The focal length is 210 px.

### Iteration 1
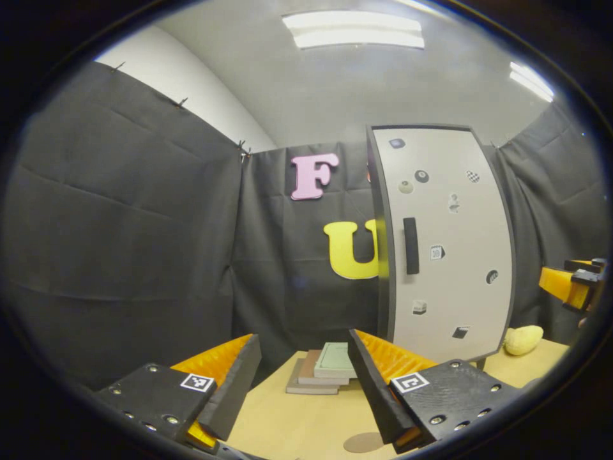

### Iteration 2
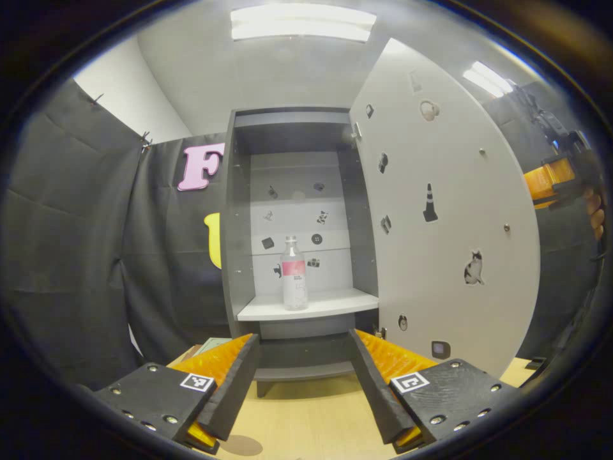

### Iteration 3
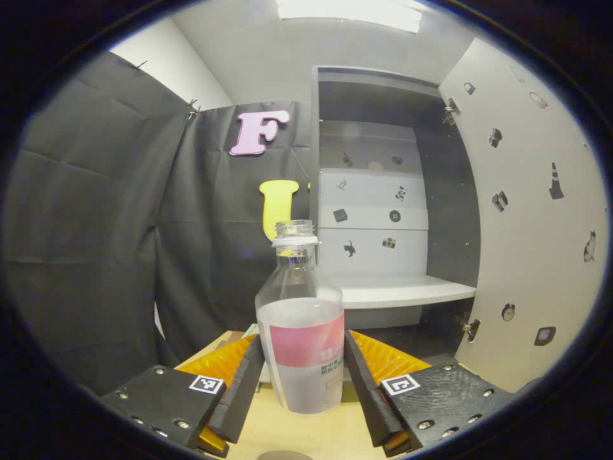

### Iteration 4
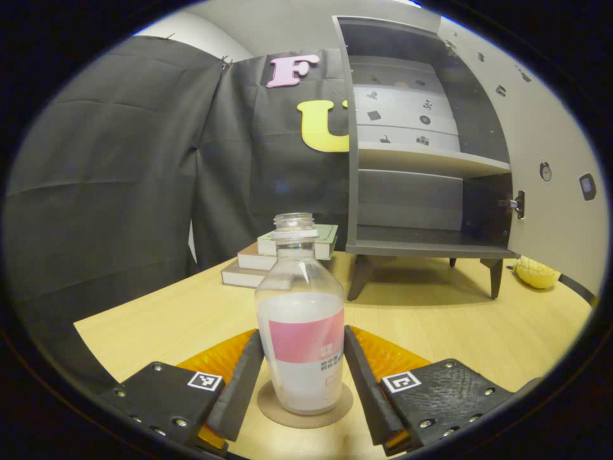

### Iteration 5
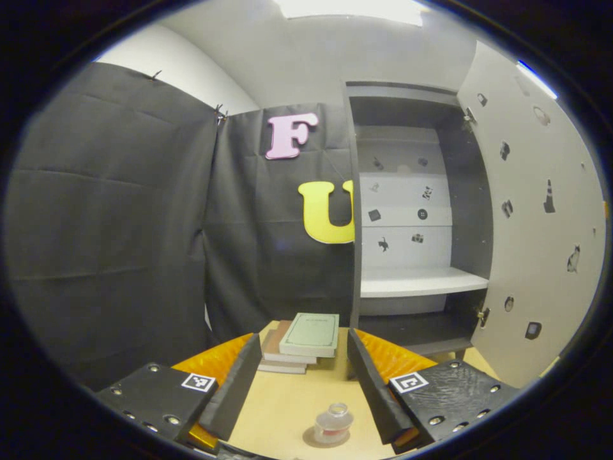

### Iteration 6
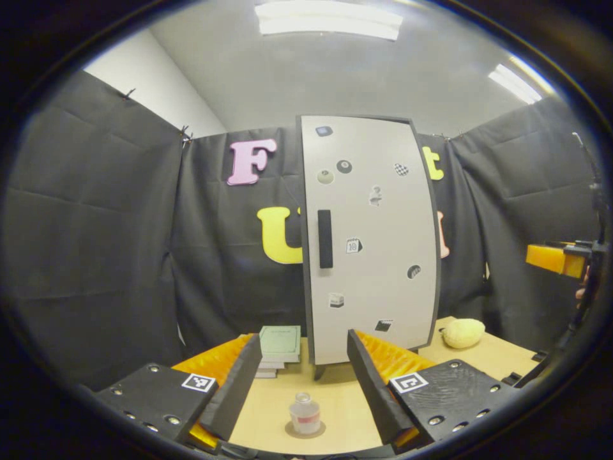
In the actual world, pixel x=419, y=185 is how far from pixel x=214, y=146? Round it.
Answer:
33 inches
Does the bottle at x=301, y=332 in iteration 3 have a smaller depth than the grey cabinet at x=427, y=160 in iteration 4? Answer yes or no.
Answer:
yes
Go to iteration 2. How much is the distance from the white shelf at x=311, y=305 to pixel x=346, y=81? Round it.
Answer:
98 inches
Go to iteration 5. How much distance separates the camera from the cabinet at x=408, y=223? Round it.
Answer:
27 inches
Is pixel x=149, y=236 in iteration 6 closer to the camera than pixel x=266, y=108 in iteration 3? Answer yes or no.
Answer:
yes
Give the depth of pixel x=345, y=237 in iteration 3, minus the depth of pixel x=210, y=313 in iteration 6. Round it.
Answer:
-4 inches
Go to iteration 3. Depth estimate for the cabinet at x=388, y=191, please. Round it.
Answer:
26 inches
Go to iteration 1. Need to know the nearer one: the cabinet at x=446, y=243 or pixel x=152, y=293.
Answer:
the cabinet at x=446, y=243
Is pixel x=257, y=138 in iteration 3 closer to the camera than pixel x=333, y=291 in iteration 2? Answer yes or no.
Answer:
no
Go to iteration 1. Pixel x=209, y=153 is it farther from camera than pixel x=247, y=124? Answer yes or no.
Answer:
no
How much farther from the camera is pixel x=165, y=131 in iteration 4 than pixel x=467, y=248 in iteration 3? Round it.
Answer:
11 inches
